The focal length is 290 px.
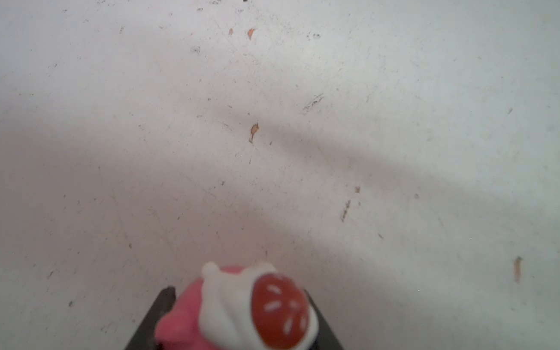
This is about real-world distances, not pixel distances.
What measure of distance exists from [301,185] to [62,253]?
0.378 feet

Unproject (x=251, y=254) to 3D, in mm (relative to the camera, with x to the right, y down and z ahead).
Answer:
(-14, 32, 131)

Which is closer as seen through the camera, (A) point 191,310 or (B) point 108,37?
(A) point 191,310

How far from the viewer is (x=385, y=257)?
0.136m

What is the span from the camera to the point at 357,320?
12.8 centimetres

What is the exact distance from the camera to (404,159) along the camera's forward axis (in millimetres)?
150

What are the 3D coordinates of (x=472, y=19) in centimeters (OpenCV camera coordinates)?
(10.9, -8.6, 18.1)

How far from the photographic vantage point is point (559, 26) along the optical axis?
0.183 m

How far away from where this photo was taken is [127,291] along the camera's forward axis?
121mm

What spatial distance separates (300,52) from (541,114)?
12.0 centimetres

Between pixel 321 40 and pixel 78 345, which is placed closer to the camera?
pixel 78 345

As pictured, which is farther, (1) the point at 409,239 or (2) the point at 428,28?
(2) the point at 428,28

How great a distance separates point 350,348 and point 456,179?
8.5 centimetres

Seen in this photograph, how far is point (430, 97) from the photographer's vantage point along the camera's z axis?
6.39 inches

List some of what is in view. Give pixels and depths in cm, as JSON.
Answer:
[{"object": "bench", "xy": [395, 158], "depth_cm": 15.0}, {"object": "pink bear", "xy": [217, 341], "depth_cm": 6.1}]

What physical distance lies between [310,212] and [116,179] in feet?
0.315

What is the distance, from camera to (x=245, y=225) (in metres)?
0.134

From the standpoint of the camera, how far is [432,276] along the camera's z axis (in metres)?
0.136
